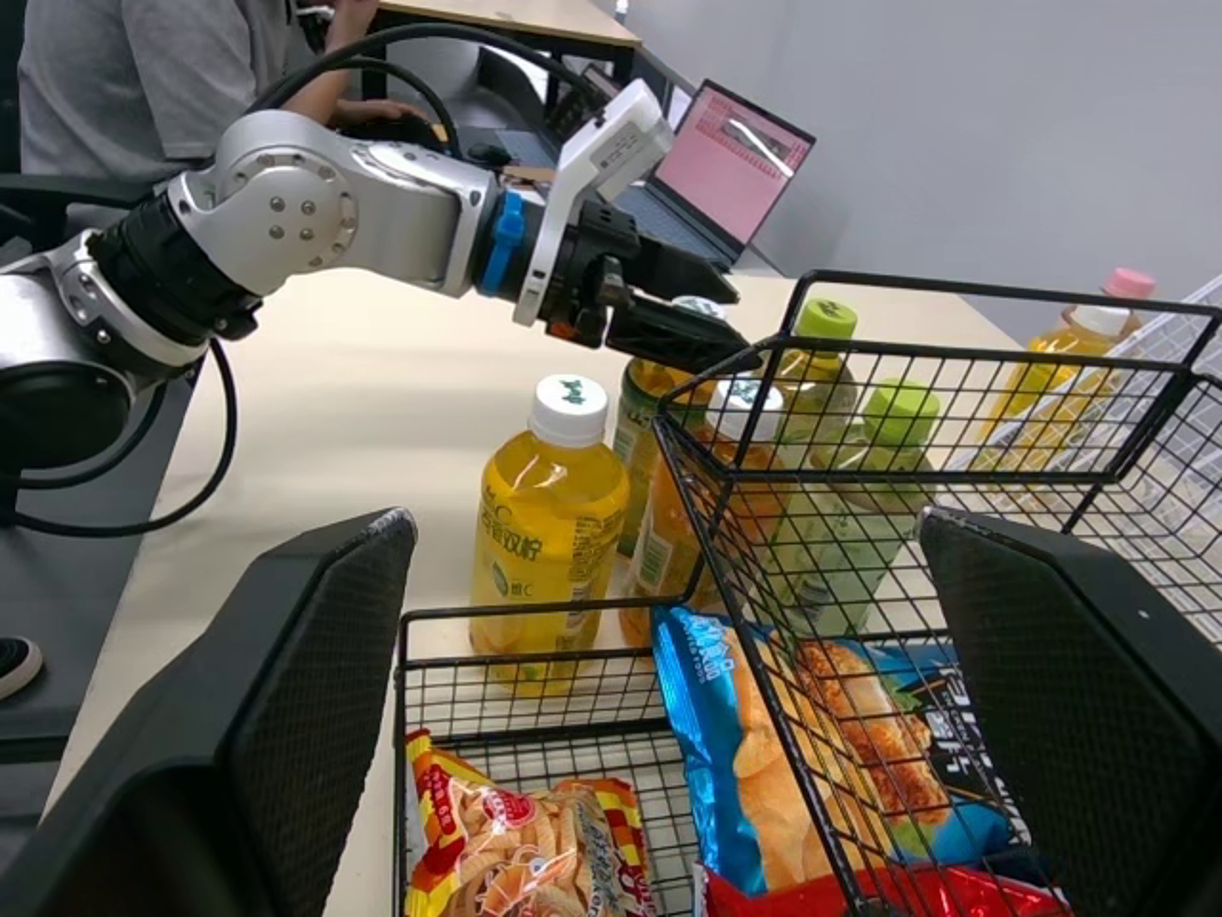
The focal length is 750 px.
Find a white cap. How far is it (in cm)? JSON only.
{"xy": [569, 402], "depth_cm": 29.8}
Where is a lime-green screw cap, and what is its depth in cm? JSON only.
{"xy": [902, 409], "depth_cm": 34.7}
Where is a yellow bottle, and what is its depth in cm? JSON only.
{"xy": [554, 495], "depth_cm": 30.6}
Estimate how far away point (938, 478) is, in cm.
33.2
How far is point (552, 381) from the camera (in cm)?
30.2
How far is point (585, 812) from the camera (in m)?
0.279
